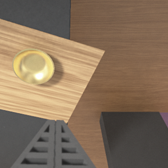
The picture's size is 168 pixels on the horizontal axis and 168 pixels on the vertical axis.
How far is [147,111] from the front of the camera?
1.816 metres

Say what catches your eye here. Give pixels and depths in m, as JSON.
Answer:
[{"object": "bowl", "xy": [33, 66], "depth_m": 0.409}]

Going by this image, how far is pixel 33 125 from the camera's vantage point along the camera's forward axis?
1.793 ft

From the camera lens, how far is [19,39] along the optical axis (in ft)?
1.215

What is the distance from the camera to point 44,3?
0.338 m

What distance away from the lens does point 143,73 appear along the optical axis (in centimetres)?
152.9

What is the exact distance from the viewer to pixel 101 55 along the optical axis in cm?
41.6

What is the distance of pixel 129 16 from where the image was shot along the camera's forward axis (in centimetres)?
123.9

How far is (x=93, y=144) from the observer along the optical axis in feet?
6.909

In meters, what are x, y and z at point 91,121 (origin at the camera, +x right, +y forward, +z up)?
(0.070, 1.844, -0.380)
